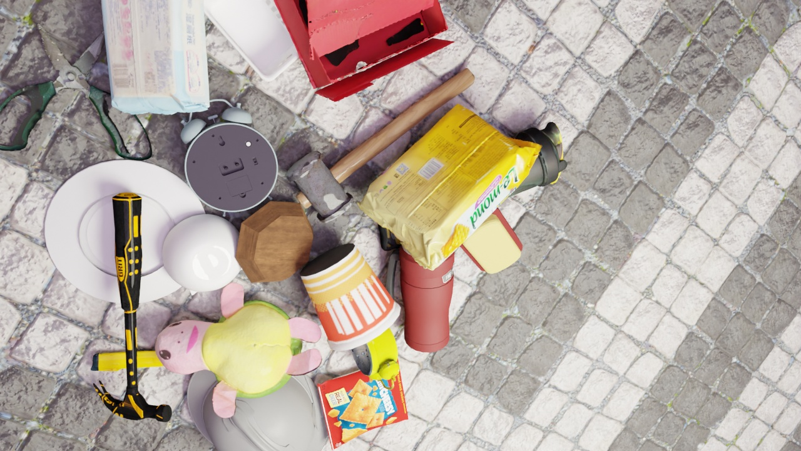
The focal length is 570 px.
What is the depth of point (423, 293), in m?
0.871
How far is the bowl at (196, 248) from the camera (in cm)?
81.1
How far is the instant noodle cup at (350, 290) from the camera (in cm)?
87.2
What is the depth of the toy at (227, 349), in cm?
83.7
